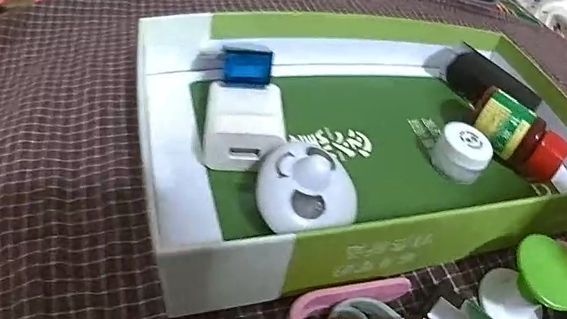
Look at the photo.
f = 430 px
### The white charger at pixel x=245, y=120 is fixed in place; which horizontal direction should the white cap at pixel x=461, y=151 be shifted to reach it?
left

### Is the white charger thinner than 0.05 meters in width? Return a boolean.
true

